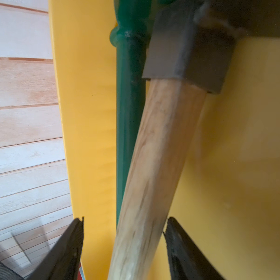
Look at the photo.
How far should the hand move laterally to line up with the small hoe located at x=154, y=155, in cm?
1.3 cm right
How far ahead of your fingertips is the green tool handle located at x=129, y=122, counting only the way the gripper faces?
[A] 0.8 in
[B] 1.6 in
[B] 1.6 in
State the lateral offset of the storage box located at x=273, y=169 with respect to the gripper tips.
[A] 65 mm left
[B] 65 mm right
[B] 65 mm right
